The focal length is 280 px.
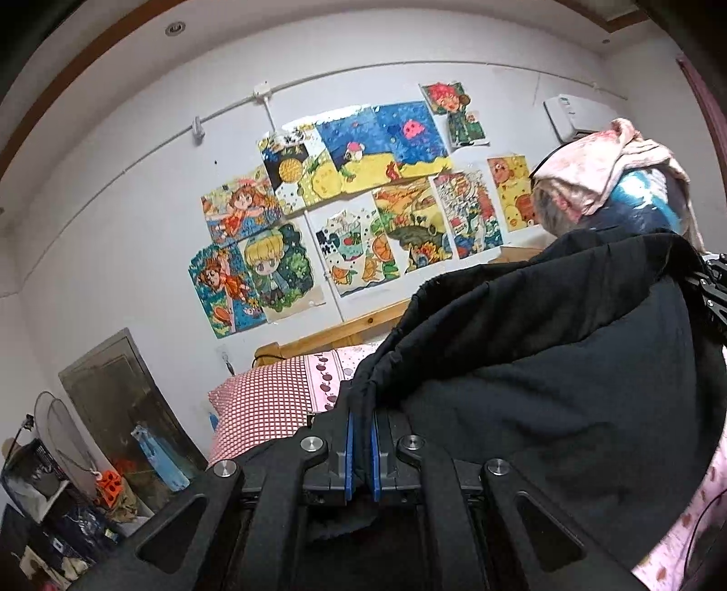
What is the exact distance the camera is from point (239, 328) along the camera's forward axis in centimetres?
108.0

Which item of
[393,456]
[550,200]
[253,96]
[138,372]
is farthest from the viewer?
[138,372]

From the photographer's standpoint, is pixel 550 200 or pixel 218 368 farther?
pixel 218 368

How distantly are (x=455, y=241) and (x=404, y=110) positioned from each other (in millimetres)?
615

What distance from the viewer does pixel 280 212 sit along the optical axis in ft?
3.27

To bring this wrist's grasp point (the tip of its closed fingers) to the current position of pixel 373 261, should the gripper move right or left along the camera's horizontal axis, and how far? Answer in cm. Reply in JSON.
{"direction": "right", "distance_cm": 5.7}

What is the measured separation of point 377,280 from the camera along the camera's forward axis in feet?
3.62

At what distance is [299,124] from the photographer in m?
0.92

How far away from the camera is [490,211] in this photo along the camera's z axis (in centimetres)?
109.1

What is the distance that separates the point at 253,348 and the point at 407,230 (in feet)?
2.59

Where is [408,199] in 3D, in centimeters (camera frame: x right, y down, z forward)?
(19.5, -46.3, 104.2)

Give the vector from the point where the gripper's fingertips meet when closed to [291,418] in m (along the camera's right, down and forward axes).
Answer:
(-0.111, 0.131, 0.298)

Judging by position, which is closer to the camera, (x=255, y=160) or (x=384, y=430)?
(x=384, y=430)

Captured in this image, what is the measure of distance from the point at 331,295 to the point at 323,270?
0.10 m

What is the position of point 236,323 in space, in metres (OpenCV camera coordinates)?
(-0.504, 0.030, 1.073)

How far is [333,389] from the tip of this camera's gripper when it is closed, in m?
0.38

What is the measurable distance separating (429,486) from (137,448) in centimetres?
181.1

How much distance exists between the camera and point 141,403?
43.33 inches

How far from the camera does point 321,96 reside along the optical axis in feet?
2.94

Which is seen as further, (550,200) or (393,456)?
(550,200)

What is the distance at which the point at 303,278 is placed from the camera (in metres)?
1.07

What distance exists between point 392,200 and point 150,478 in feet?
6.74

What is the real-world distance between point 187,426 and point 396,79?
76.03 inches

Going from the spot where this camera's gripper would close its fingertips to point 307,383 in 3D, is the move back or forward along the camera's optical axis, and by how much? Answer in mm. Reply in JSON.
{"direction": "forward", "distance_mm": 368}

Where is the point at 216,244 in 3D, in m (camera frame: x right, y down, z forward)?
(-0.571, -0.286, 0.992)

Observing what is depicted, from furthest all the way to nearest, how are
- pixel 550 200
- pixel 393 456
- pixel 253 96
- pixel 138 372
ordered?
pixel 138 372 > pixel 253 96 > pixel 550 200 > pixel 393 456

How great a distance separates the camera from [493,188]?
3.500 ft
